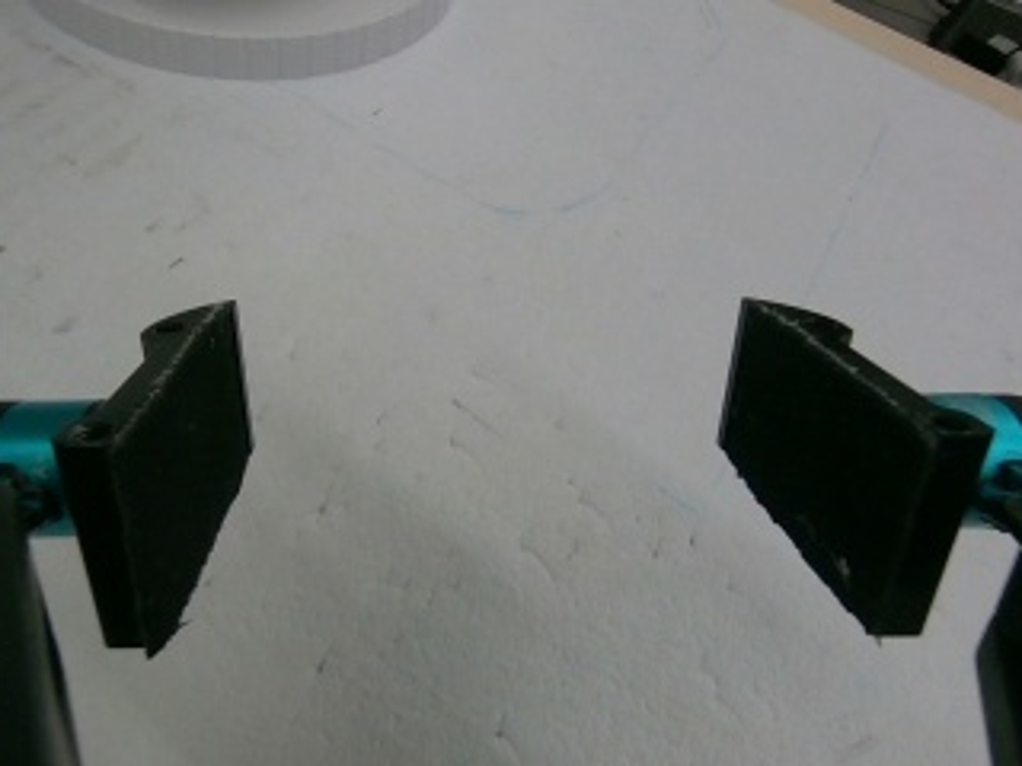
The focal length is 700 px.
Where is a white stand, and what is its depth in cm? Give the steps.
Pixel: (212, 39)
Endpoints: (84, 39), (416, 39)
Size in pixels = 416 − 84 = 332 px
Real size ≈ 11.1 cm
Depth = focal length × real size ÷ size in pixels = 700 × 11.1 ÷ 332 = 23.4 cm
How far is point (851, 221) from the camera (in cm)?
23.2
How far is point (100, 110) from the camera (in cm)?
21.2
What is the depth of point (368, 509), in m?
0.16
